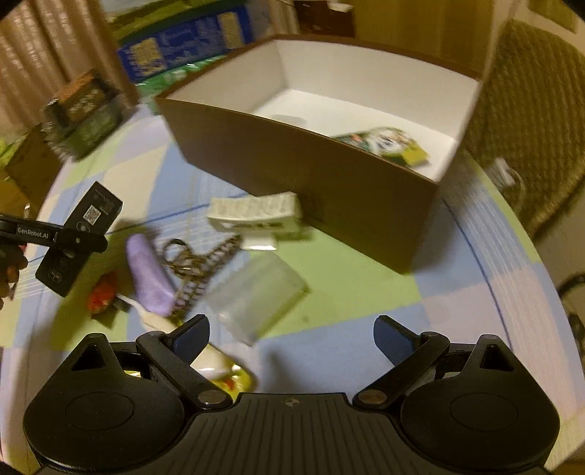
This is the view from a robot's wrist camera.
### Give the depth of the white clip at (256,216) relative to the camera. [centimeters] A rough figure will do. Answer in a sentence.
The estimated depth of the white clip at (256,216) from the camera is 25 cm.

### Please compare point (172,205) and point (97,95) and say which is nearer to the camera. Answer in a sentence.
Out of point (172,205) and point (97,95), closest to the camera is point (172,205).

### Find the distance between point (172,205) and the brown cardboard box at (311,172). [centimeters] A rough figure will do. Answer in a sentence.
distance from point (172,205) to the brown cardboard box at (311,172) is roughly 22 cm

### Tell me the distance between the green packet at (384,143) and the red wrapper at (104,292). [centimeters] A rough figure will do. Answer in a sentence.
The green packet at (384,143) and the red wrapper at (104,292) sit about 39 cm from each other.

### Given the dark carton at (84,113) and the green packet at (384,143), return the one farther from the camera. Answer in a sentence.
Out of the dark carton at (84,113) and the green packet at (384,143), the one further from the camera is the dark carton.

